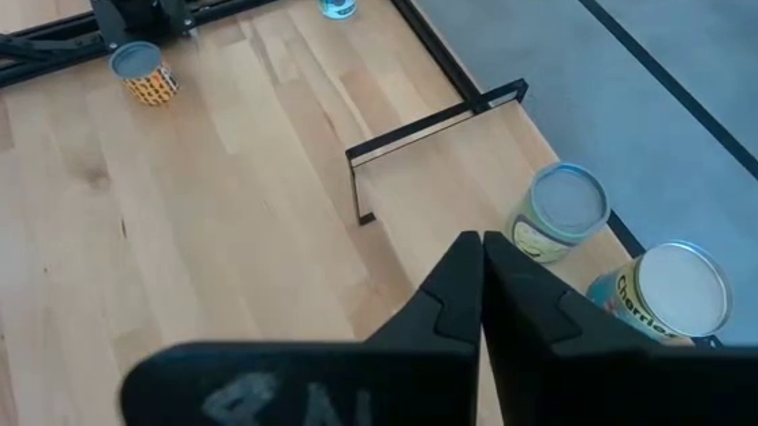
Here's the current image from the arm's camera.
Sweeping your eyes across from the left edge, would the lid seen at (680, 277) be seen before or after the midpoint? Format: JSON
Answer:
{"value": "after"}
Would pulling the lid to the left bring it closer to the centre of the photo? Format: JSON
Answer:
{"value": "yes"}
